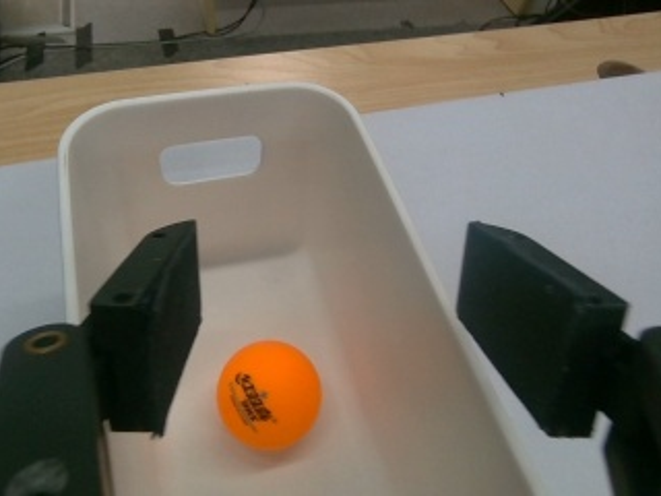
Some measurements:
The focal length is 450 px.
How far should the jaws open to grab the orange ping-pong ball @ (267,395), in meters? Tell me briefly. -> A gripper closing on the orange ping-pong ball @ (267,395) needs an opening of about 0.040 m.
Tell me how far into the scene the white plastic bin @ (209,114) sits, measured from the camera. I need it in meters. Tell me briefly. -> Along the camera's viewing axis, the white plastic bin @ (209,114) is 0.163 m out.
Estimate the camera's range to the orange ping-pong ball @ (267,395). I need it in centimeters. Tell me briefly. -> The orange ping-pong ball @ (267,395) has a depth from the camera of 16.8 cm.
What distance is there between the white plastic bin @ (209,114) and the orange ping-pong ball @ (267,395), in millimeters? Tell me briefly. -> The white plastic bin @ (209,114) and the orange ping-pong ball @ (267,395) are 106 mm apart.
